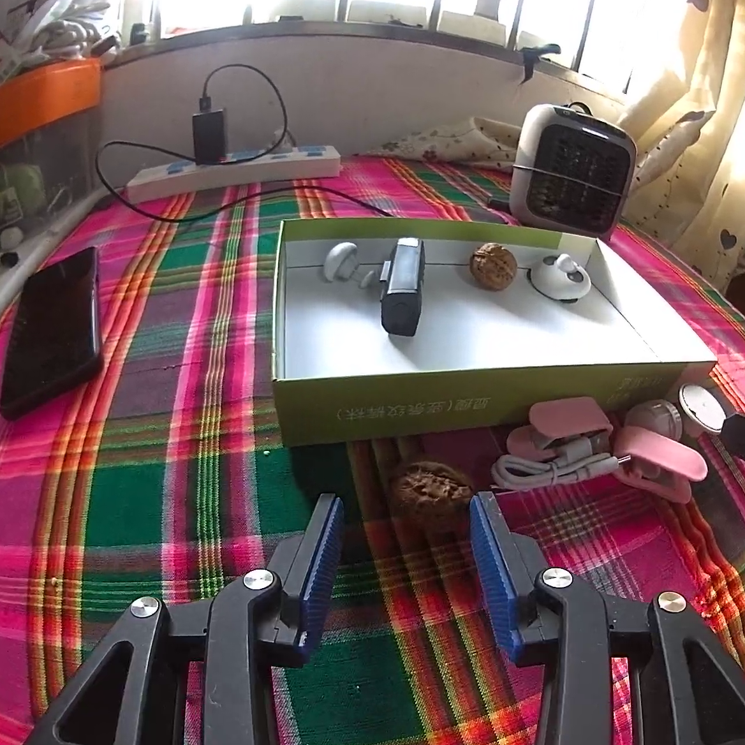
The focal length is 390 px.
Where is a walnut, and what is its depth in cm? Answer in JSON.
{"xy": [492, 264], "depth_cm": 23.1}
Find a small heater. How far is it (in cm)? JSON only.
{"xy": [573, 166], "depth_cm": 29.4}
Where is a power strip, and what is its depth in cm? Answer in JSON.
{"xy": [308, 161], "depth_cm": 37.0}
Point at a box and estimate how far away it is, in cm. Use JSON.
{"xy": [428, 388], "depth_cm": 13.9}
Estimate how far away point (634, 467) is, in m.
0.152
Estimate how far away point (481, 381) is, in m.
0.142
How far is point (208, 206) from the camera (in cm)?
31.7
